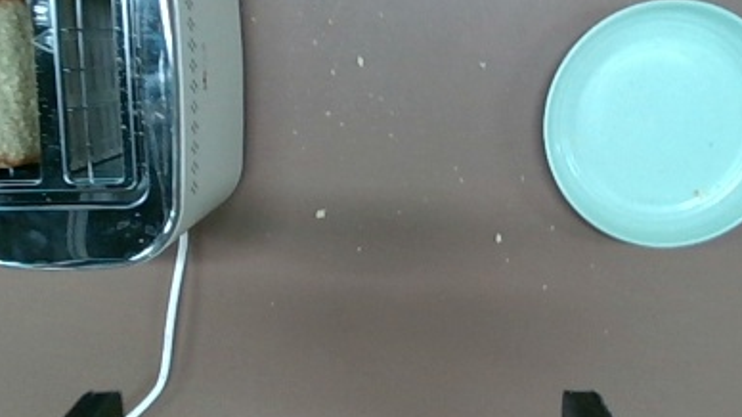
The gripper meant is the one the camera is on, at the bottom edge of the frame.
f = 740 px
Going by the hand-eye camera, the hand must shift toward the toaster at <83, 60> up.
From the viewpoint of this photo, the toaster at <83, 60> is 18.4 inches away.
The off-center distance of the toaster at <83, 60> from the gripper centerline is 7.3 inches left.
